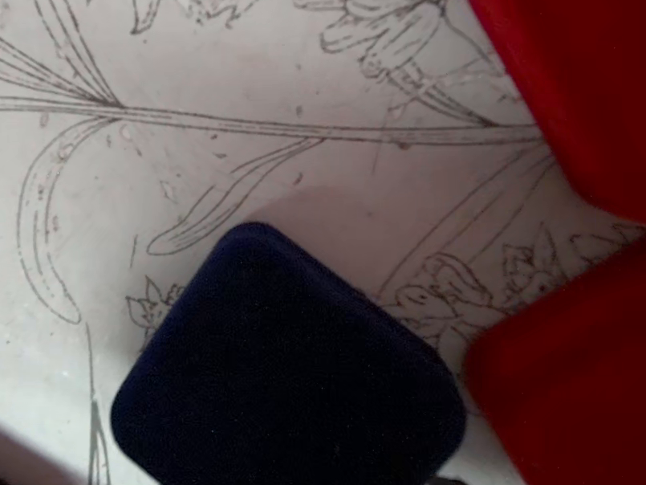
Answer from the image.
Query: How far is point 323,262 from where the picture was taken?
Result: Roughly 12.9 cm
Query: Guess how far point 547,439 is from the lens.
Result: Roughly 11.6 cm
Query: what's the real distance point 36,62 to point 138,248
Result: Roughly 4.8 cm
Query: How far is point 213,237 from me, looking through this camera?
Result: Roughly 12.6 cm
